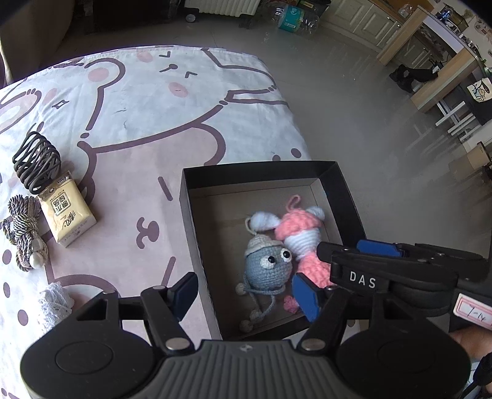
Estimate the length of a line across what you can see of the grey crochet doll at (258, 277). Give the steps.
Real span ≈ 4.6 cm
Endpoints: (243, 275), (286, 281)
Span in the image = sqrt((286 - 243)^2 + (281 - 275)^2) = 43 px
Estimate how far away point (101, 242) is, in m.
0.23
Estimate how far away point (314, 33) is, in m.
1.07
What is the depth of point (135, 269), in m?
0.23
